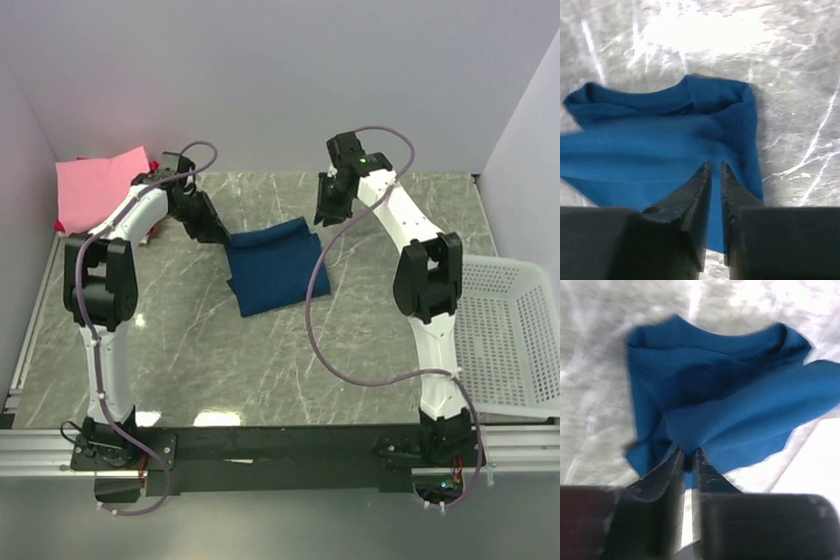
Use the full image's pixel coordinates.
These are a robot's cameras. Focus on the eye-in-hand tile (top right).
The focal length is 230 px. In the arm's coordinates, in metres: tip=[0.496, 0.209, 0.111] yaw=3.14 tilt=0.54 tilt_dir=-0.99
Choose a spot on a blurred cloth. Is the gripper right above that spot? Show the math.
Blurred cloth: pixel (667, 146)
Where the gripper would land: (745, 124)
Error right in the image ≈ -0.070 m
Error up in the image ≈ -0.020 m
Image right, in the arm's axes = (cos(yaw), sin(yaw)) = (cos(3.14), sin(3.14)) = (-1.000, 0.002)
Image up, in the arm's axes = (-sin(yaw), cos(yaw)) = (-0.002, -1.000)
Move = error right · image right + error up · image up = -0.070 · (-1.000, 0.002) + (-0.020) · (-0.002, -1.000) = (0.070, 0.020) m
New position = tip + move = (0.496, 0.209) + (0.070, 0.020) = (0.566, 0.229) m
Length of the move = √(0.070² + 0.020²) = 0.073 m
Lined up (within 0.02 m)? 0.073 ≥ 0.02, so no
